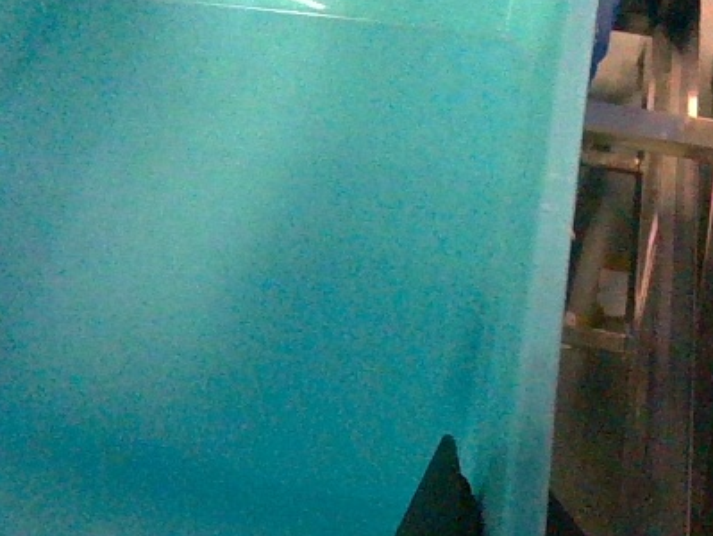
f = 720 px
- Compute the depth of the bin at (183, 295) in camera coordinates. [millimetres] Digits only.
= 192
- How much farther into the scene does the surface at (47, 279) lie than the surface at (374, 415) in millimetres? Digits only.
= 27
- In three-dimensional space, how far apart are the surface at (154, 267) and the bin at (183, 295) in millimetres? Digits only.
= 12
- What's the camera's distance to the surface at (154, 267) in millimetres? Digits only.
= 196
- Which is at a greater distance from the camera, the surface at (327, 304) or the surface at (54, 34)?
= surface at (54, 34)
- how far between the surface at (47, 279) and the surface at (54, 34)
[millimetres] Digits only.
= 83
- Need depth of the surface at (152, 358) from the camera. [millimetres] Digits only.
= 186
